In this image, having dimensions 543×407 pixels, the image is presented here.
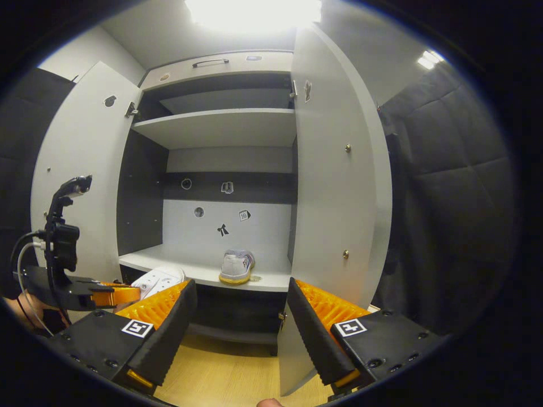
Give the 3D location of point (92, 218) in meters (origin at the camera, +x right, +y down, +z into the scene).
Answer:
(-0.408, 0.037, 0.262)

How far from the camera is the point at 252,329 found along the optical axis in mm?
382

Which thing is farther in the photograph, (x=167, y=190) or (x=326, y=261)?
(x=167, y=190)

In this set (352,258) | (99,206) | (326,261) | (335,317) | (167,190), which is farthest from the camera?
(167,190)

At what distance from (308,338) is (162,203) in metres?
0.704

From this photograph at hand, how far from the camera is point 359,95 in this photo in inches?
3.92

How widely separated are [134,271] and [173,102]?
0.665 meters

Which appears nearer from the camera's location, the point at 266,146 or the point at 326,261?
the point at 326,261

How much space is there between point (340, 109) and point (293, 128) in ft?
1.223

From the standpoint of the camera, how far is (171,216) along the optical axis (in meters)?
0.618

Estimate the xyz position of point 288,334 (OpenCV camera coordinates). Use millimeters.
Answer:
(45, 278, 258)

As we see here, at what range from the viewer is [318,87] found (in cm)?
18.5

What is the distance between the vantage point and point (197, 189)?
629mm

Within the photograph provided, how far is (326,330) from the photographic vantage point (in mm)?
70

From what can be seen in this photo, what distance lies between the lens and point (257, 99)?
52.4 cm

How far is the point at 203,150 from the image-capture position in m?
0.637

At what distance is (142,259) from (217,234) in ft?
0.944

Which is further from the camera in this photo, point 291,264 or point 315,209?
point 291,264

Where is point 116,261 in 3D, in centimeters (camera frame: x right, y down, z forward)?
(-41.0, 18.0, 33.1)

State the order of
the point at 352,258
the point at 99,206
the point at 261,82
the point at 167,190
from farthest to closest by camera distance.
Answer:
1. the point at 167,190
2. the point at 261,82
3. the point at 99,206
4. the point at 352,258

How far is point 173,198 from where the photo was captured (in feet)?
2.042

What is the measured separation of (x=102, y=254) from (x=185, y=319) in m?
0.404

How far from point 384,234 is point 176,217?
2.229 feet
